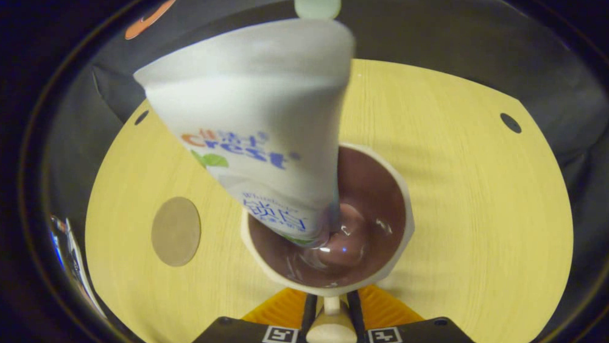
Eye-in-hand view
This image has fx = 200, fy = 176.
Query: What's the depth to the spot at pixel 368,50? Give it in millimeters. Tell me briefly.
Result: The depth of the spot at pixel 368,50 is 300 mm.
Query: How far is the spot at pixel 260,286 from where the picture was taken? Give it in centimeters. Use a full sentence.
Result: The range from the camera to the spot at pixel 260,286 is 15.1 cm.
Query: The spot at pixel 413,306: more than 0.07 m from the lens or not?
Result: yes
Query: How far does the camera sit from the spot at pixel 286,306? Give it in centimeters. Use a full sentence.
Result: The spot at pixel 286,306 appears at a camera distance of 8.4 cm.
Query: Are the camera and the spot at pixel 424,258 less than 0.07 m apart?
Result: no
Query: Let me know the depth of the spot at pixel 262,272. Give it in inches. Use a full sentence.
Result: Along the camera's viewing axis, the spot at pixel 262,272 is 6.3 in out.
